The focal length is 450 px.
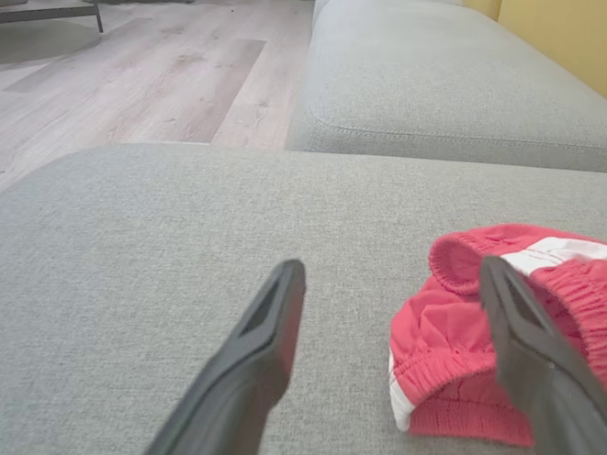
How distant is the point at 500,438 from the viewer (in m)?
0.183

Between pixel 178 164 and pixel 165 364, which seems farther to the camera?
pixel 178 164

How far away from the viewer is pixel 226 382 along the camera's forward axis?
0.076 metres

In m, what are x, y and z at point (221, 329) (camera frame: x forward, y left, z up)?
(0.250, 0.042, -0.055)

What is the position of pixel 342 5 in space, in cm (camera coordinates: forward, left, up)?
(125.6, -11.2, 62.4)

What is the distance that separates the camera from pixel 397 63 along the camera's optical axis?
739 millimetres

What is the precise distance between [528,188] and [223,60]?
184.1cm

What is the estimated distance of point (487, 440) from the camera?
7.43 inches

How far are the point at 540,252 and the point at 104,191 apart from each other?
13.09 inches

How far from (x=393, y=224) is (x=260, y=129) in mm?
1142

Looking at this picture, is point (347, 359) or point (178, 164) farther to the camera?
point (178, 164)

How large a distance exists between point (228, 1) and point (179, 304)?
336.5 centimetres

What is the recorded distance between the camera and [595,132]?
1.936ft

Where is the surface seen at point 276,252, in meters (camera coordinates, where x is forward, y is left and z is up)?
(0.301, 0.016, -0.016)

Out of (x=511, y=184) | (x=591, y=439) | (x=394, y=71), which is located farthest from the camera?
(x=394, y=71)

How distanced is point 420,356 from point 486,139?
479mm

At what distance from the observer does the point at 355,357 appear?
0.229 m

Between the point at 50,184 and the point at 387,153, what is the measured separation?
374 mm

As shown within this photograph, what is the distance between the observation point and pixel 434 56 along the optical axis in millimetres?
780

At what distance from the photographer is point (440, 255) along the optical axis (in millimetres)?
217

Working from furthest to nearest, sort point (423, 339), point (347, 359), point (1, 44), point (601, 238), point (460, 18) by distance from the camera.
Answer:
point (1, 44) > point (460, 18) > point (601, 238) > point (347, 359) > point (423, 339)

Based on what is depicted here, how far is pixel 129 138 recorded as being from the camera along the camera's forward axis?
4.398 feet

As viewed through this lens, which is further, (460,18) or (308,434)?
(460,18)
